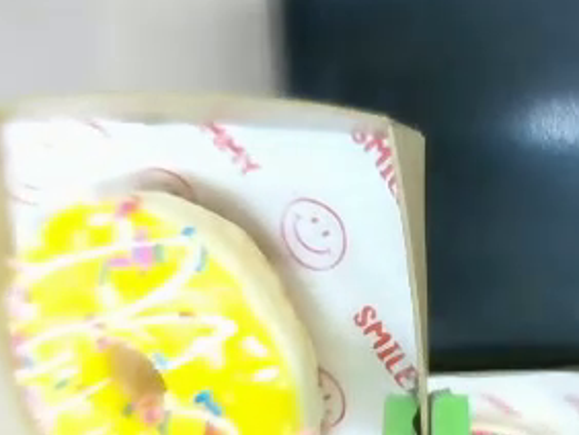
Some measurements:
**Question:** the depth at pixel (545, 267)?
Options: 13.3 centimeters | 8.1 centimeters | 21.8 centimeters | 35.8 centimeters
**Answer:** 35.8 centimeters

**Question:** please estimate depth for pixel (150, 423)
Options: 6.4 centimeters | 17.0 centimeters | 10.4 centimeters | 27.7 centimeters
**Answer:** 17.0 centimeters

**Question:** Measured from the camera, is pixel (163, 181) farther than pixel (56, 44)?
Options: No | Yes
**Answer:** No

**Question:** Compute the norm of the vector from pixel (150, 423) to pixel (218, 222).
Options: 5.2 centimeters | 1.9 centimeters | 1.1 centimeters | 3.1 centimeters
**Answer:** 5.2 centimeters

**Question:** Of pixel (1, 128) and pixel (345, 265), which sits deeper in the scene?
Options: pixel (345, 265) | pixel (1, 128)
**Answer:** pixel (1, 128)

